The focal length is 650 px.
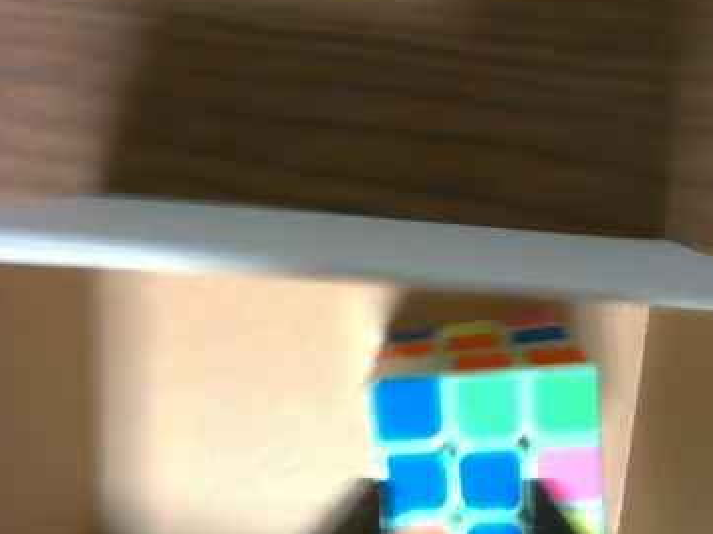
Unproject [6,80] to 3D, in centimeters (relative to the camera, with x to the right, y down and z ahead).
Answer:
(-10.8, -5.8, 22.1)

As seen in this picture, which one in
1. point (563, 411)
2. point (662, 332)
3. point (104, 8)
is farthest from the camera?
point (104, 8)

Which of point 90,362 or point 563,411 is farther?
point 90,362

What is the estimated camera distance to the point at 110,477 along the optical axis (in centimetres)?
23.6

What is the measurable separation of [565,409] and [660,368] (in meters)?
0.07

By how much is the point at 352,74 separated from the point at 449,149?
1.50 inches

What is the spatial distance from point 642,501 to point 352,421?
100 mm

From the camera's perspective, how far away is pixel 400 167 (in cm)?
20.8

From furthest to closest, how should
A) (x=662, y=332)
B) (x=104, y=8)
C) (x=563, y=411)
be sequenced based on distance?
1. (x=104, y=8)
2. (x=662, y=332)
3. (x=563, y=411)

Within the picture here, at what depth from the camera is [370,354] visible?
217 millimetres

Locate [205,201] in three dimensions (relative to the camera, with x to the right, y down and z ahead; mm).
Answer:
(-47, -21, 217)

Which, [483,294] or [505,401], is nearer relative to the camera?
[505,401]

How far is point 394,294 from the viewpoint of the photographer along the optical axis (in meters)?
0.21

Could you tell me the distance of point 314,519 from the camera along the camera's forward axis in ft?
0.75

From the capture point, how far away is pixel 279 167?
213 mm

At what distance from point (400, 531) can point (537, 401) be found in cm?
4.1

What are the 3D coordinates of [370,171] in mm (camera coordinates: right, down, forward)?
(5, -30, 209)

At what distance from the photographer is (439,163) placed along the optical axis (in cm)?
20.6

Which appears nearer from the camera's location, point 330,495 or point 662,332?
point 662,332

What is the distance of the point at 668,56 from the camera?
191mm

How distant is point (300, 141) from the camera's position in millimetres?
211

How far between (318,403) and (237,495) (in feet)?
0.15

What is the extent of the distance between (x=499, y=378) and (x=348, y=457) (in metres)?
0.10
